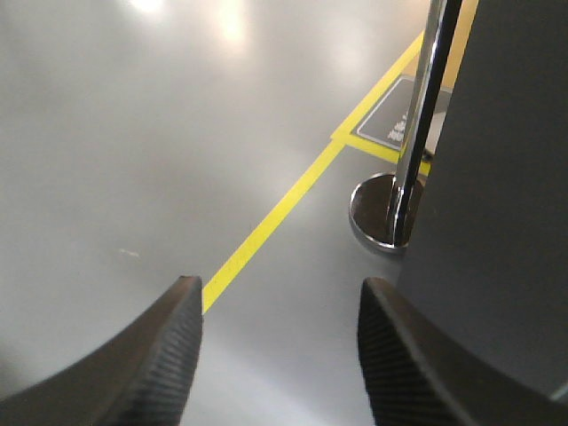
Q: How much greater is the camera distance to the surface at [327, 243] than to the surface at [433, 375]?
A: Around 4.2 ft, I think.
Q: Measure how far the surface at [327, 243] and the surface at [201, 32] are from each other.
A: About 4.7 ft, straight-line.
Q: Tell which is farther away: the surface at [201, 32] or the surface at [482, 367].
A: the surface at [201, 32]
